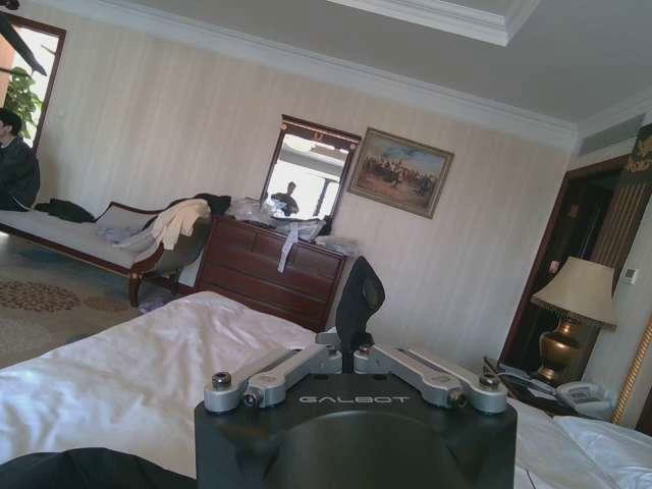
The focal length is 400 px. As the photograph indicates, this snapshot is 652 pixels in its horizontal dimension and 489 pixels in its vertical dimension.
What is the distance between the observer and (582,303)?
2114 millimetres

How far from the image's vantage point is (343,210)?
3.702m

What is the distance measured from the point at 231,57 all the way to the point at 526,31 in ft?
8.405

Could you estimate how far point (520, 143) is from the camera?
11.469ft

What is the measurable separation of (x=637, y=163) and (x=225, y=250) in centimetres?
295.1

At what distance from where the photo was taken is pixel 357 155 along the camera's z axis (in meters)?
3.647

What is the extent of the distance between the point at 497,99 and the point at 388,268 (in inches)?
68.74

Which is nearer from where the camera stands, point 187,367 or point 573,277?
point 187,367

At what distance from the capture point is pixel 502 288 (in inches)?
140.55

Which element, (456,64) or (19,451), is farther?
(456,64)

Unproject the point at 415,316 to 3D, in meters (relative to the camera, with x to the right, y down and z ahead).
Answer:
(0.865, 0.638, 3.673)

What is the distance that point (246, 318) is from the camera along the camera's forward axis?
1.702m

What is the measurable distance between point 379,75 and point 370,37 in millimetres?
609

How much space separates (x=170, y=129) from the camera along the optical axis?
3862 millimetres

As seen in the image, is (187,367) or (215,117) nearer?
(187,367)

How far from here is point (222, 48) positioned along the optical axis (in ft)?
12.366

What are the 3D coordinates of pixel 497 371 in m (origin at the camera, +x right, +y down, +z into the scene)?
(0.990, 0.697, 2.224)

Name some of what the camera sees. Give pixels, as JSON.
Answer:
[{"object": "black fabric", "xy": [359, 293]}]
